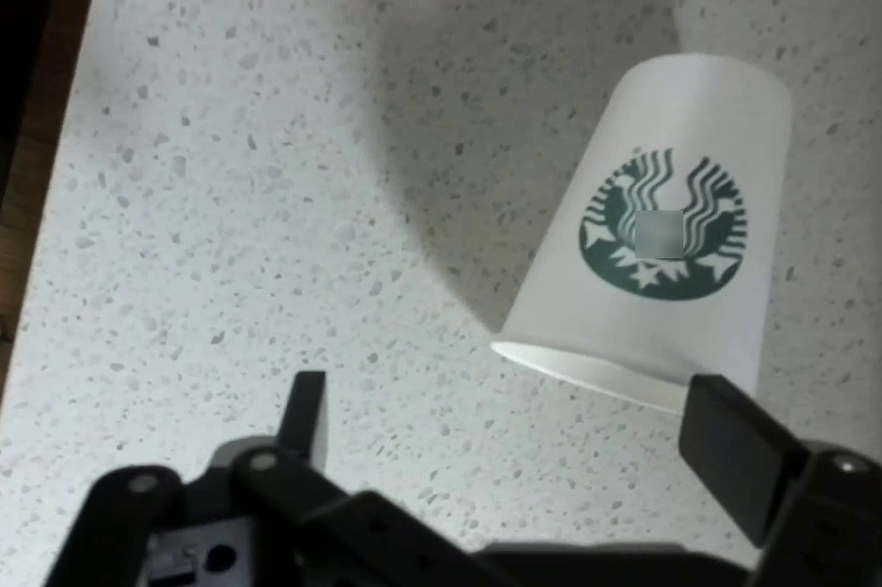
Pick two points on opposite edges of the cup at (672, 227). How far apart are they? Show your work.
True size ≈ 5.6 cm
Edges: (565, 194), (772, 258)
Size in the image = √((772 − 565)² + (258 − 194)²) = 217 px
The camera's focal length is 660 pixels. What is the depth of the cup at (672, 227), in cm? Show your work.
Depth = focal length × true size / size in the image = 660 × 5.6 / 217 = 17.0 cm
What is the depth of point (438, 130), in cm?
21.6
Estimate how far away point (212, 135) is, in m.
0.20
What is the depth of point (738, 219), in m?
0.17
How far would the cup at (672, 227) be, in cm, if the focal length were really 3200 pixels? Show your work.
Depth = focal length × true size / size in the image = 3200 × 5.6 / 217 = 82.6 cm
